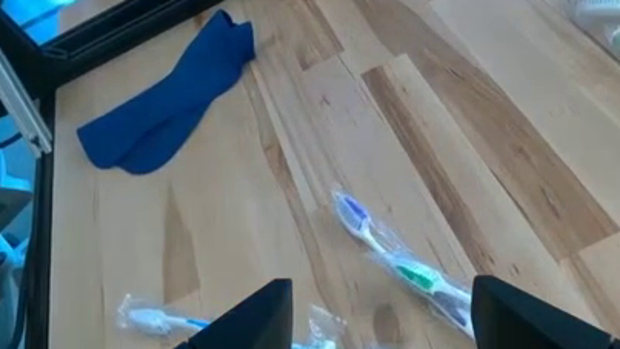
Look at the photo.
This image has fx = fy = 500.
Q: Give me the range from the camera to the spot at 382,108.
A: Roughly 0.410 m from the viewpoint.
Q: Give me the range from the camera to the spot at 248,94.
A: Roughly 0.482 m from the viewpoint.
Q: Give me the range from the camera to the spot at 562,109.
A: Roughly 0.347 m from the viewpoint.
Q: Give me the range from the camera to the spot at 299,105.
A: Roughly 0.448 m from the viewpoint.
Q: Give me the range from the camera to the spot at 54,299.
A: Roughly 0.417 m from the viewpoint.
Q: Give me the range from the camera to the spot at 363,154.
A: Roughly 0.388 m from the viewpoint.
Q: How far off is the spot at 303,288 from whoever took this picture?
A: The camera is 0.338 m from the spot at 303,288.
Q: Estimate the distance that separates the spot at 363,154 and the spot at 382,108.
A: approx 0.048 m
